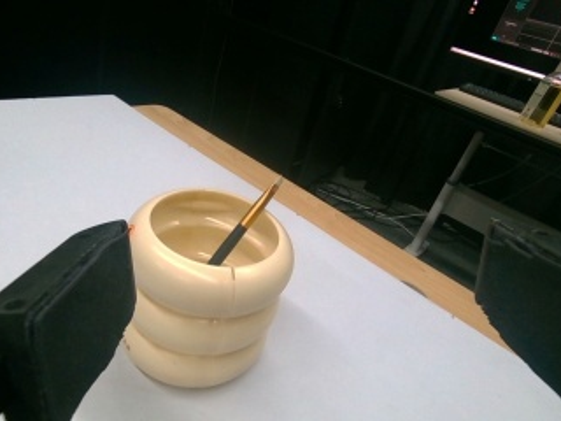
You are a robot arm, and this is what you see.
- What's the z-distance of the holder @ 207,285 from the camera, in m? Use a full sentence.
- The distance from the camera to the holder @ 207,285 is 0.195 metres.
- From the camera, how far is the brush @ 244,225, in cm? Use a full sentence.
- The depth of the brush @ 244,225 is 25.1 centimetres.
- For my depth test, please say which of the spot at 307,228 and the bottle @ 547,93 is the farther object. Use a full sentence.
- Of the spot at 307,228 and the bottle @ 547,93, the one farther from the camera is the bottle @ 547,93.
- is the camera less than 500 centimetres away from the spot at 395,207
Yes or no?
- Yes.
